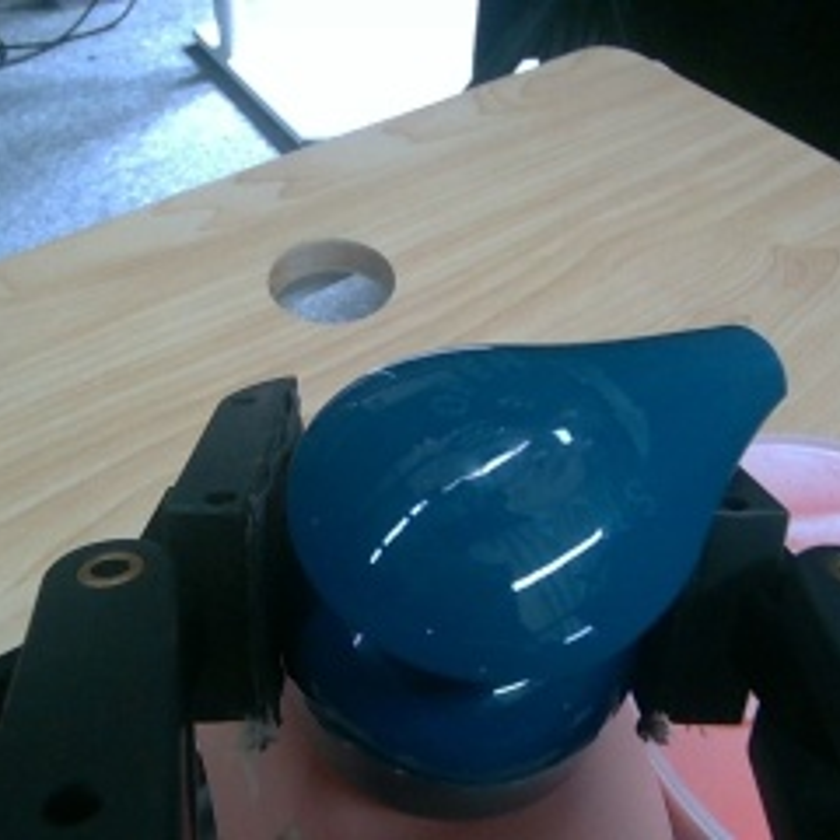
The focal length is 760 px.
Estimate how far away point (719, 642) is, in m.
0.08
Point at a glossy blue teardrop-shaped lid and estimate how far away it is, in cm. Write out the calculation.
Pixel: (512, 470)
Edge pixels: (293, 529), (718, 494)
Span in the image = sqrt((718 - 293)^2 + (529 - 494)^2) = 426 px
Physical span: about 4.4 cm
Depth = focal length * physical span / span in the image = 760 * 4.4 / 426 = 7.8 cm
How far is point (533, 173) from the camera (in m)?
0.35
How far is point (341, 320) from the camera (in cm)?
29.2
